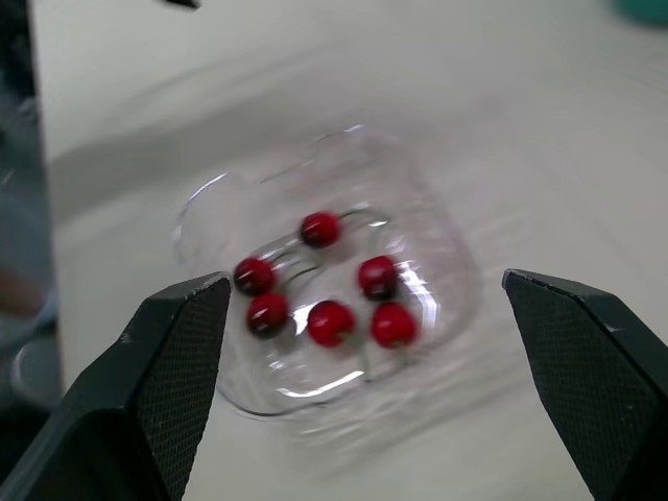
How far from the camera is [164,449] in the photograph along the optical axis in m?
0.064

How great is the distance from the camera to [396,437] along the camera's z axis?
0.243 metres

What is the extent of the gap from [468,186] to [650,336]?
0.898ft

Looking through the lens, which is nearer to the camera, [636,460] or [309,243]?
[636,460]

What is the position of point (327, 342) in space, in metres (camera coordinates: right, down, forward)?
(-0.005, 0.058, 0.260)

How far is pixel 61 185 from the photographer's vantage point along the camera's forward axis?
0.390m

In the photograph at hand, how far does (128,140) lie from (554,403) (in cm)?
43.4

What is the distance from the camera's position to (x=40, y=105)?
0.456m

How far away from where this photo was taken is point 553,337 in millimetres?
82

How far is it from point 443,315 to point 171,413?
0.757ft

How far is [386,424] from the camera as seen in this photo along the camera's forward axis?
0.247m

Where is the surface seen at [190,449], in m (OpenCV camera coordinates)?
(-0.027, 0.036, 0.074)

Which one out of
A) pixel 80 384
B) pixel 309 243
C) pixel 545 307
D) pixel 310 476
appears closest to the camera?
pixel 80 384

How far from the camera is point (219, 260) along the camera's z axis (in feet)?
1.055

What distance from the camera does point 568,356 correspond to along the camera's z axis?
0.254 feet

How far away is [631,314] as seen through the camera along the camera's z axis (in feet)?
0.231

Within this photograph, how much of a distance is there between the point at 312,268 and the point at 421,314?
86 mm

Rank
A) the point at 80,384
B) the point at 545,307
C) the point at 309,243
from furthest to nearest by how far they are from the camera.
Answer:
1. the point at 309,243
2. the point at 545,307
3. the point at 80,384

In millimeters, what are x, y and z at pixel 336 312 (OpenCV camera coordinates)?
(1, 39, 262)

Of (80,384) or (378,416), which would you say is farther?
(378,416)

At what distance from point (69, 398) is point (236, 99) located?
1.311 feet

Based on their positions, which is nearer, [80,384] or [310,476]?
[80,384]
